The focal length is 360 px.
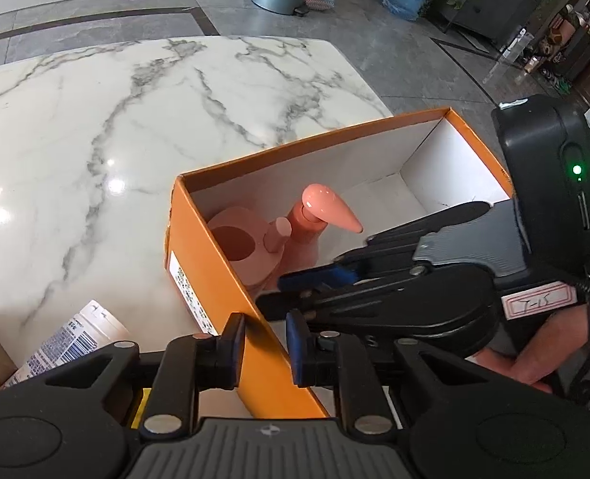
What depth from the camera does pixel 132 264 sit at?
259 mm

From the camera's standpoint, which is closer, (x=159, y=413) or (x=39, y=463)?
(x=39, y=463)

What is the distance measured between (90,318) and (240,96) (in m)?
0.304

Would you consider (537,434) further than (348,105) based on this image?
No

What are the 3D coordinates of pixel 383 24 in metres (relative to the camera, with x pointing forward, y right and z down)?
(1.828, 0.555, -1.284)

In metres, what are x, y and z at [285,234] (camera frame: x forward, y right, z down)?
(0.218, -0.006, -0.003)

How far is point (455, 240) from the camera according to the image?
0.539 feet

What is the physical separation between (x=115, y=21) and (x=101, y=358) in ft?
4.669

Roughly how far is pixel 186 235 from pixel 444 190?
0.297 meters

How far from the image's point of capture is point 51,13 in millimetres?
961

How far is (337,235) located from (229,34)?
1202 millimetres

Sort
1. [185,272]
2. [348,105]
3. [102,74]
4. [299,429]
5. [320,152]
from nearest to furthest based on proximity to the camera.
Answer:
[299,429] < [185,272] < [320,152] < [102,74] < [348,105]

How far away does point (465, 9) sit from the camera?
2.083m

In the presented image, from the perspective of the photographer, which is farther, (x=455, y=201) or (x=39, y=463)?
(x=455, y=201)

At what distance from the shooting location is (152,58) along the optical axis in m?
0.384

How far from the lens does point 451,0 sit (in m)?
2.042

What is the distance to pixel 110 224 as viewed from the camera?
26.7cm

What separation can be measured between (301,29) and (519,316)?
1610 millimetres

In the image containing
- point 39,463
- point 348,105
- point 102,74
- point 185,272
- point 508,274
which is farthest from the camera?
point 348,105

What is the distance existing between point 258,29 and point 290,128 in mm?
1163

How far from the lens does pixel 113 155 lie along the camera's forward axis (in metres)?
0.299

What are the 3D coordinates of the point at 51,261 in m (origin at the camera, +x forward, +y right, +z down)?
(0.233, -0.189, 0.018)

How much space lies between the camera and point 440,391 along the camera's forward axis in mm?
68
